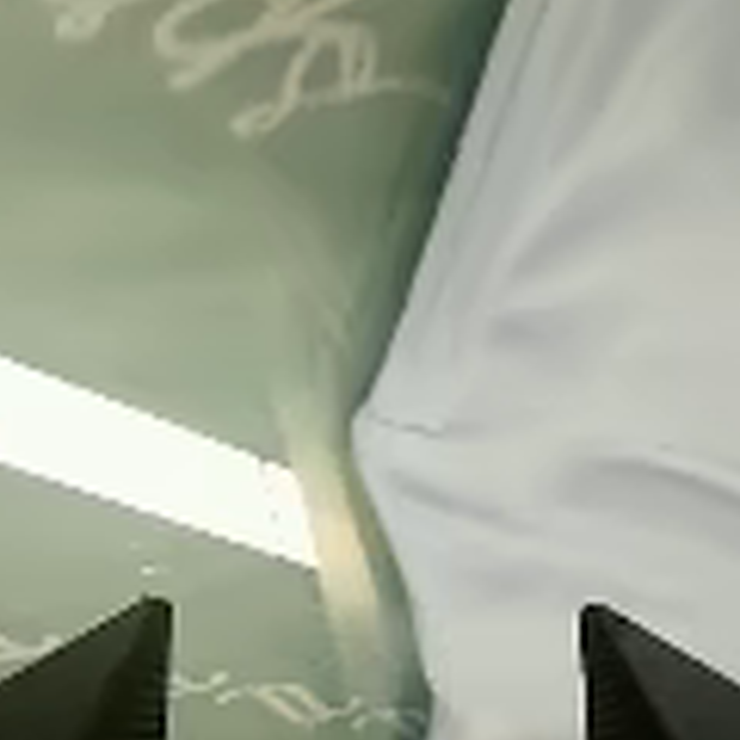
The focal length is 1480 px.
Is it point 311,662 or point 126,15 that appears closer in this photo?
point 126,15

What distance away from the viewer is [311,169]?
217mm

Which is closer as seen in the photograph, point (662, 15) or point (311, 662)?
point (662, 15)

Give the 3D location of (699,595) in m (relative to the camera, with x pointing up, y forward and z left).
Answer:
(-0.049, 0.322, -0.072)

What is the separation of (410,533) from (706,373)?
0.063 metres

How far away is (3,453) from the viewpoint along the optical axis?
229 millimetres

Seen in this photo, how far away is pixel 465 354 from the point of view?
0.250 metres

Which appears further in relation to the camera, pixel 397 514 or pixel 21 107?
pixel 397 514

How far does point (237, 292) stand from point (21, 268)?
0.033 meters

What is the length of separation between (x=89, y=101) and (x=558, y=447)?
0.380 feet

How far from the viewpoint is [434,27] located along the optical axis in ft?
0.690

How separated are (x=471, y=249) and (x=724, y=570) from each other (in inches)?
4.76

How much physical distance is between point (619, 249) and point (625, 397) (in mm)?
35

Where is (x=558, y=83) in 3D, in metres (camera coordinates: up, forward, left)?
(0.043, 0.223, -0.028)

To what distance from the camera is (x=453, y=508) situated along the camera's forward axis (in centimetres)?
27.4

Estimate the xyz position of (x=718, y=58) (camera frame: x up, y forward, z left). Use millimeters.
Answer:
(48, 231, -54)

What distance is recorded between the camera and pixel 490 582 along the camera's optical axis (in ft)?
0.959

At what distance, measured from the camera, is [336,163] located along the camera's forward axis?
0.218m

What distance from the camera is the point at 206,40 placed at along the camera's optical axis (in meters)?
0.197

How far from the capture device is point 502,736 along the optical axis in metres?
0.331

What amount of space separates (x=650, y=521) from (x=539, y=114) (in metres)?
0.106
